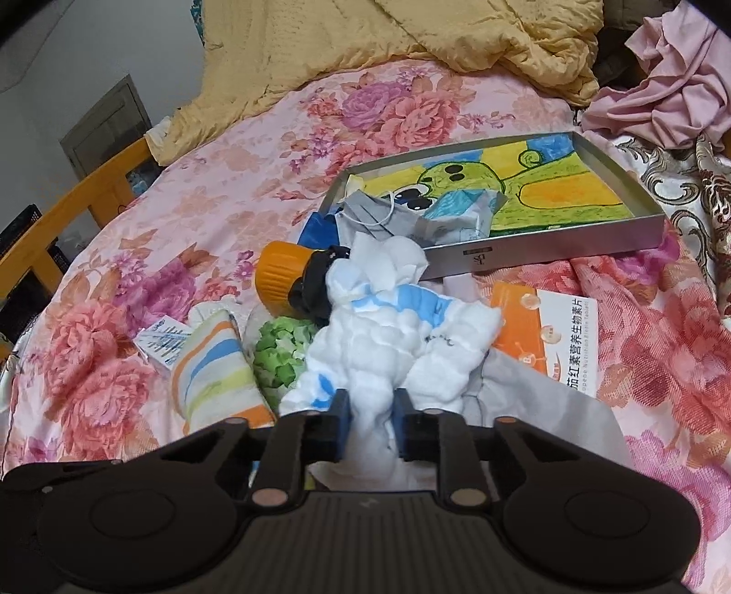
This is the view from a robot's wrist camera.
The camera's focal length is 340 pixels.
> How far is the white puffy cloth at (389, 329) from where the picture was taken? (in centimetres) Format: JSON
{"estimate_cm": 14.8}
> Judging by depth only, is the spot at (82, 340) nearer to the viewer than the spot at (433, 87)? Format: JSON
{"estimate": true}
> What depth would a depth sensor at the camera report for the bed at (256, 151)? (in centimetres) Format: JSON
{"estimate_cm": 56.9}
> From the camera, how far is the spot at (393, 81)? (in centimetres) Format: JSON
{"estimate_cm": 54.6}
